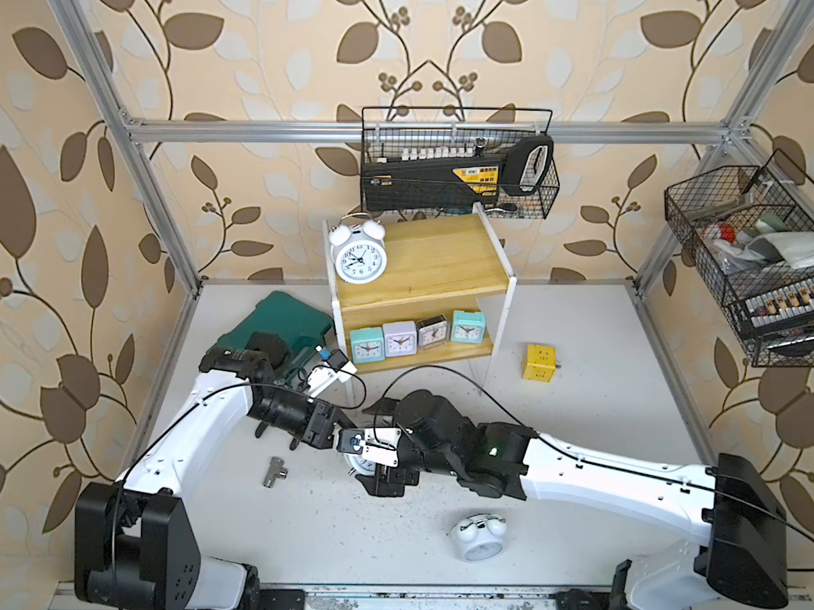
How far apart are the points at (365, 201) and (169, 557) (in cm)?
64.1
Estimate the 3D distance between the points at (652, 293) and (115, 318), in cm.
127.9
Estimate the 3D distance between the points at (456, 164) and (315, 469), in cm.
62.7
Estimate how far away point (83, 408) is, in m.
0.84
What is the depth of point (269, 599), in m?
0.77
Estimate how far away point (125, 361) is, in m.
0.97
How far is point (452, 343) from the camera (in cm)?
90.6
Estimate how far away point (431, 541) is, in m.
0.83
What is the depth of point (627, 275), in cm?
125.4
